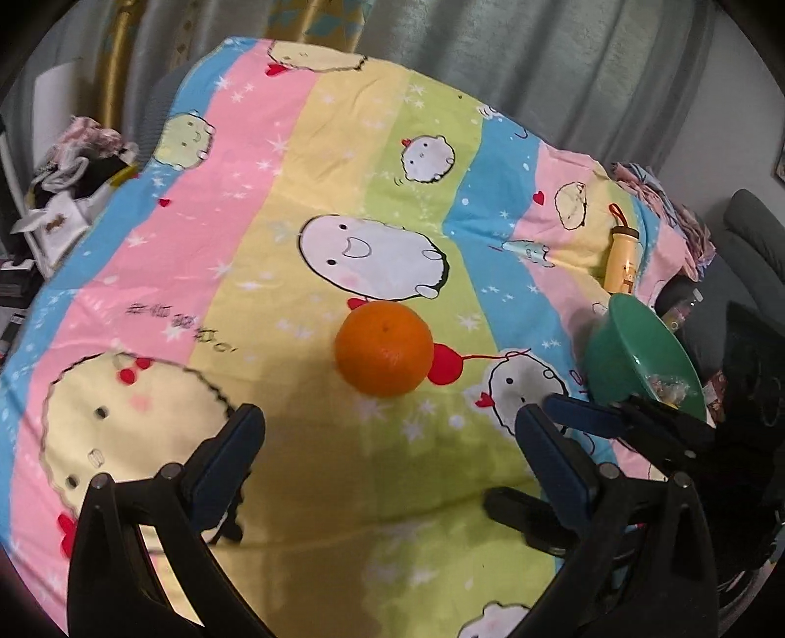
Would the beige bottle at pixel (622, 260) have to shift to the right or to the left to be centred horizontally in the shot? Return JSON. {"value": "left"}
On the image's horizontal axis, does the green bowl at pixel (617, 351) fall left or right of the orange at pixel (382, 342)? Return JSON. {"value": "right"}
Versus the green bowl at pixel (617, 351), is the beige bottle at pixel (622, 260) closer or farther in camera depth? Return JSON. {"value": "farther"}
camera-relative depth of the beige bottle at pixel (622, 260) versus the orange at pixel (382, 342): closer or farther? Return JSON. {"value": "farther"}
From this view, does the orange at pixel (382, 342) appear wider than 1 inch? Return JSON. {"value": true}
